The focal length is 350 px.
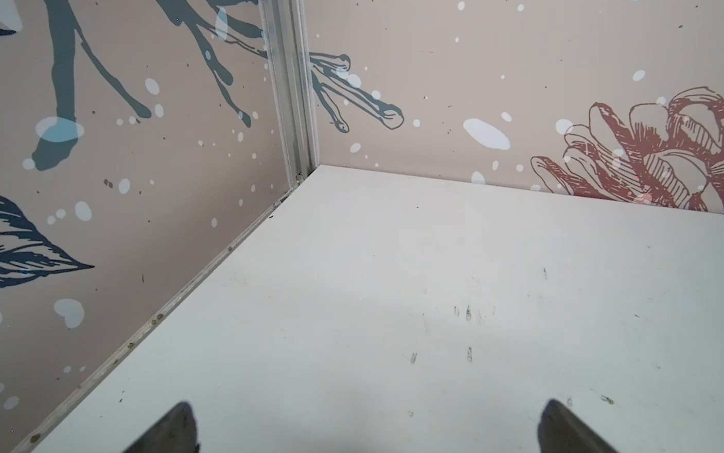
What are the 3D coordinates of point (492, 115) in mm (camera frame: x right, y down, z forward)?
(169, -136, 445)

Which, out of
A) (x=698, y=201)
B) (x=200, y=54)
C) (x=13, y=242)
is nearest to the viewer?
(x=13, y=242)

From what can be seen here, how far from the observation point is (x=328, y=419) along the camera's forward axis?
217mm

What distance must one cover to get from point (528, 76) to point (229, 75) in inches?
14.02

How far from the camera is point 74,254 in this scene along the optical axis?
0.278 m

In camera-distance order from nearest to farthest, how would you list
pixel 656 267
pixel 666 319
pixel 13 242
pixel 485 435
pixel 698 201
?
pixel 485 435 → pixel 13 242 → pixel 666 319 → pixel 656 267 → pixel 698 201

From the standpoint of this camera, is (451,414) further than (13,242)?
No

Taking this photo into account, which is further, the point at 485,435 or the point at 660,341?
the point at 660,341

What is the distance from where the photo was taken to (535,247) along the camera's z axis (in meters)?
0.340

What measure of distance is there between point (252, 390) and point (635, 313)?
29.2cm

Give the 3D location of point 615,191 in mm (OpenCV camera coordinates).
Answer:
(322, -42, 435)

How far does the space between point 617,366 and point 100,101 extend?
0.427m

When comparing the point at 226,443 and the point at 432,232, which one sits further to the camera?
the point at 432,232

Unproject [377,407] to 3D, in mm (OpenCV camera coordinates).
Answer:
(10, 107, 222)

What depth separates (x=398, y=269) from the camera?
32.4 centimetres

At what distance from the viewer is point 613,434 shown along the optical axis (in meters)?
0.202

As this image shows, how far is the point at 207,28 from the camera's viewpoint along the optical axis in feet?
1.196

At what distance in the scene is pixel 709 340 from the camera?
0.812ft

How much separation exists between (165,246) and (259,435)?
0.226 meters

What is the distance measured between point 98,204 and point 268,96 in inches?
10.12

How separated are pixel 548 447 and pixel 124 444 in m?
0.235

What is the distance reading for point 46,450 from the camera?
211 millimetres

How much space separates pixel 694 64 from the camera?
0.357 m
